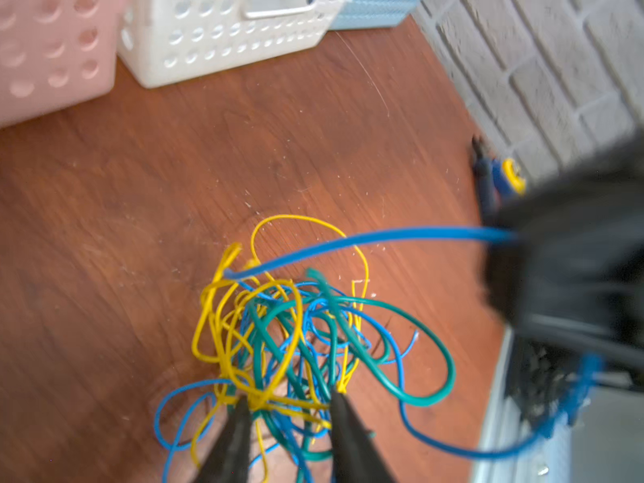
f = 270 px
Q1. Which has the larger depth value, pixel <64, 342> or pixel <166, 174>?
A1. Pixel <166, 174>

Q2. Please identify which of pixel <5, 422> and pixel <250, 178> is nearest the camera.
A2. Pixel <5, 422>

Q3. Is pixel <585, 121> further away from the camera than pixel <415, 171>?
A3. Yes

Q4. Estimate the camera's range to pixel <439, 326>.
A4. Approx. 0.265m

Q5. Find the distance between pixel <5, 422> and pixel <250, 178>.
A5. Approx. 0.158m

